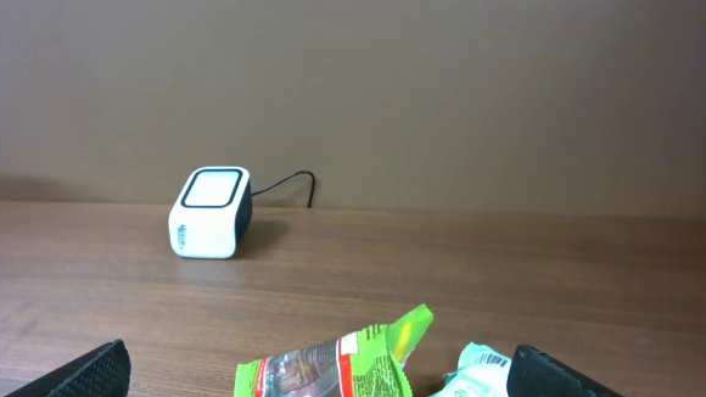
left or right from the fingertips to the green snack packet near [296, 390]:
left
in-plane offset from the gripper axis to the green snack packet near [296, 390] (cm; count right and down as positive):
-1.9, 18.3
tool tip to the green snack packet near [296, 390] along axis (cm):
15.6
